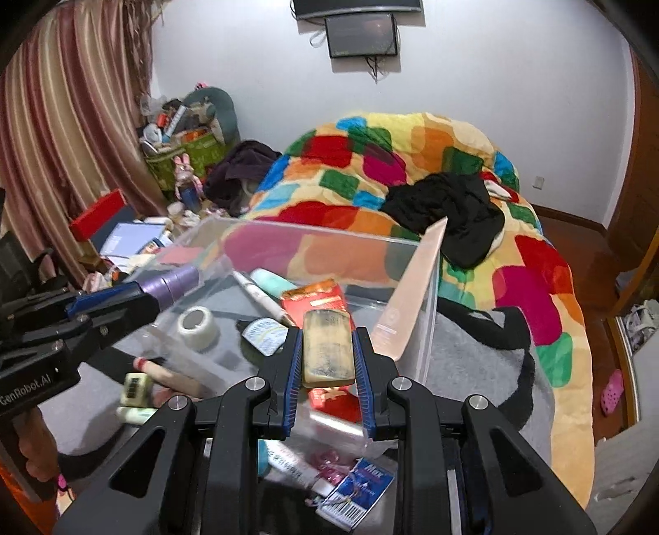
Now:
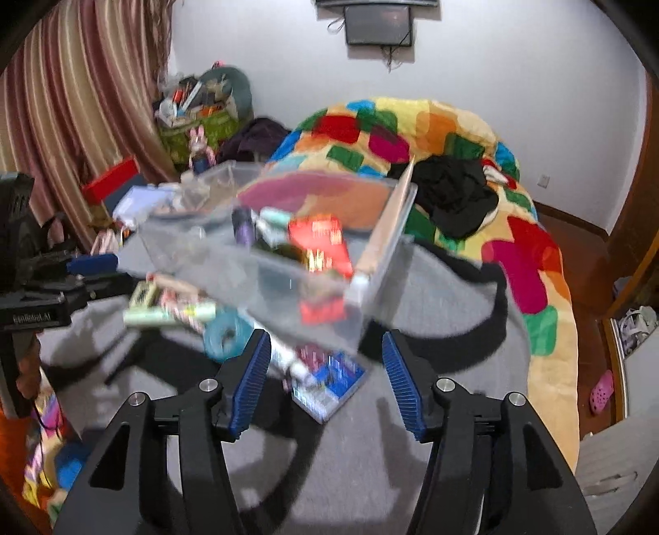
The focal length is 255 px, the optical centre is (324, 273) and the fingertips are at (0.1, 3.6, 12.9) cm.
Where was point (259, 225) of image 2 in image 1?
[249, 291]
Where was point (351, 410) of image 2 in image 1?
[378, 513]
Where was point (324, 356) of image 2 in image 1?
[347, 470]
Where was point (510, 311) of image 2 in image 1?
[537, 376]
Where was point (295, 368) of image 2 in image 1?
[317, 487]
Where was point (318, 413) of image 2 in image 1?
[345, 523]
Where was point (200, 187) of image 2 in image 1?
[183, 246]
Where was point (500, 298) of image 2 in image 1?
[527, 362]
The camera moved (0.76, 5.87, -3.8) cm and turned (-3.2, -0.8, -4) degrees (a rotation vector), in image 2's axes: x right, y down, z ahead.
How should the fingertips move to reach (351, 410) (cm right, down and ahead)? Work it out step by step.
Match in image 1: (378, 513)
Lens distortion: too large to triangulate
Depth by eye: about 14.9 cm
Right of the camera: about 1.8 cm
Down from the camera: about 9.0 cm
Offset = (right, down, depth) - fingertips = (1.8, 9.0, 14.9) - (0.1, 3.6, 12.9) = (1.7, 5.4, 2.0) cm
Between the fingers? no
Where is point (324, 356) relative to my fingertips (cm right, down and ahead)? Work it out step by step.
Match in image 1: (347, 470)
Lens distortion: too large to triangulate
Depth by eye: about 17.3 cm
Right of the camera: about 0.0 cm
Down from the camera: about 5.9 cm
Offset = (right, down, depth) - fingertips = (0.0, 5.9, 17.3) - (0.1, 3.6, 12.9) = (-0.1, 2.3, 4.4) cm
Between the fingers? no
